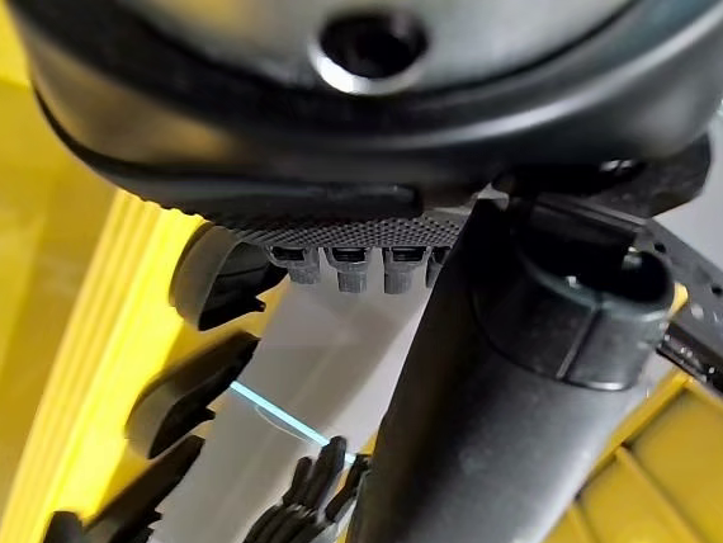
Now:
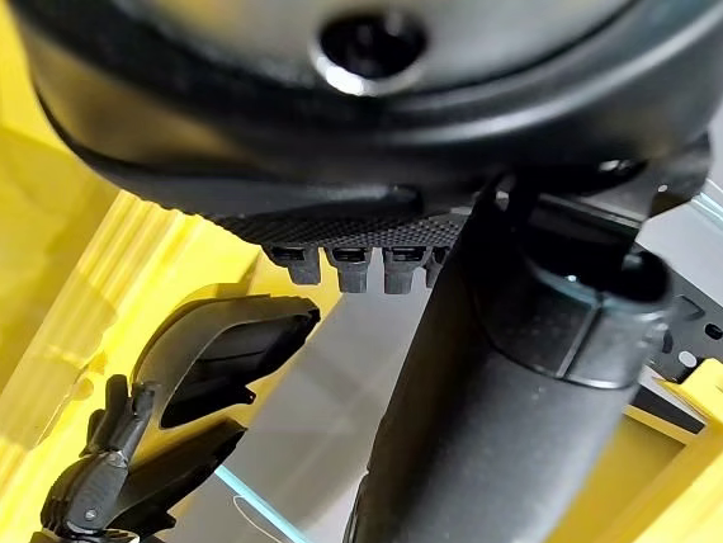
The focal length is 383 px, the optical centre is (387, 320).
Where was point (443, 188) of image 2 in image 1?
on the gripper
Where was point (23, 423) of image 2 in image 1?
[93, 327]
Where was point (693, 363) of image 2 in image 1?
hidden
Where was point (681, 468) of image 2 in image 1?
hidden
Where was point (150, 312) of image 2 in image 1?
[177, 231]
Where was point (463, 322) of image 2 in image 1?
on the gripper
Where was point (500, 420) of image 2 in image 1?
on the gripper
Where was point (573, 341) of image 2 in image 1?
on the gripper
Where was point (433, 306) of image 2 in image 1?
on the gripper
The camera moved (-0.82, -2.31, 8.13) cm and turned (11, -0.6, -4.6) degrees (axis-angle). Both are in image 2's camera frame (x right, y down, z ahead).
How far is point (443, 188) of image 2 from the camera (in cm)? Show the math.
Match in image 1: it moves with the camera, so can't triangulate
Depth by eye ≈ 5.7 cm
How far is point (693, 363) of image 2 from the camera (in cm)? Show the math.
Match in image 1: hidden, so can't triangulate
Depth by eye ≈ 23.2 cm
